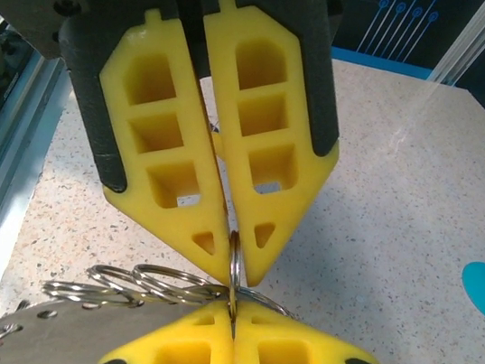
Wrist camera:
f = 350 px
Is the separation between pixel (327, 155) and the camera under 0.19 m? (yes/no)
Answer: yes
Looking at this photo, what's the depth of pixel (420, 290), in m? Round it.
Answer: about 0.34 m
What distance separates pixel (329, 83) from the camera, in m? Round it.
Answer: about 0.08 m
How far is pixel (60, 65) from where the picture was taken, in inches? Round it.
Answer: about 17 in
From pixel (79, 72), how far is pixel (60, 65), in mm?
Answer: about 409 mm
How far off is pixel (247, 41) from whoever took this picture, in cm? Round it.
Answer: about 8 cm
